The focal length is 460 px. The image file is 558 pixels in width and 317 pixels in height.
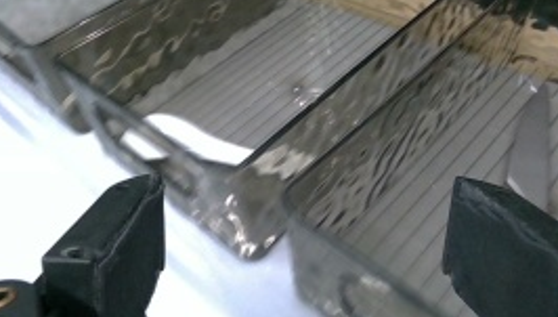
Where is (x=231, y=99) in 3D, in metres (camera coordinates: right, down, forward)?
(-0.036, -0.044, 0.341)

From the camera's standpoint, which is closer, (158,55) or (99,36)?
(99,36)

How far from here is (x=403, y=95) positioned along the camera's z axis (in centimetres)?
22.6

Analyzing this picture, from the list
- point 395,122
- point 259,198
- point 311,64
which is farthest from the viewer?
point 311,64

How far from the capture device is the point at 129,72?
313 millimetres

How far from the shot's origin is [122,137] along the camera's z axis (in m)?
0.27

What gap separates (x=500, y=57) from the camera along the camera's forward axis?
1.043 feet

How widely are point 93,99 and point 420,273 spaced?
0.649 ft

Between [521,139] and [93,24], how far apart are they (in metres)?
0.28

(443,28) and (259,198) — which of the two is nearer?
(259,198)

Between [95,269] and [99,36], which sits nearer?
[95,269]

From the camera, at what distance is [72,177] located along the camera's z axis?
0.989ft

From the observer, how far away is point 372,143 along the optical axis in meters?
0.22

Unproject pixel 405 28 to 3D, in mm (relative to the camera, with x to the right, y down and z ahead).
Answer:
(67, -69, 246)

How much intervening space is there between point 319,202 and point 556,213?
0.14 meters

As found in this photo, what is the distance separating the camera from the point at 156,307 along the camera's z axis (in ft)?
0.76

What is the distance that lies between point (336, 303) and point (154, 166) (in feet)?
0.42

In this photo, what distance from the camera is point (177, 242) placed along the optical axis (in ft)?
0.85

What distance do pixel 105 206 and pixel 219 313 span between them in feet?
0.53

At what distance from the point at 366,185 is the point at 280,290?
0.07m

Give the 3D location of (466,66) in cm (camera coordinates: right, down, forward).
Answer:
(11.1, -5.5, 27.7)

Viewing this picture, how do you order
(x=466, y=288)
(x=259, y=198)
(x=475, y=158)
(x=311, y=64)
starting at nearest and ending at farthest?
(x=466, y=288), (x=259, y=198), (x=475, y=158), (x=311, y=64)

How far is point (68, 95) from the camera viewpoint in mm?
305
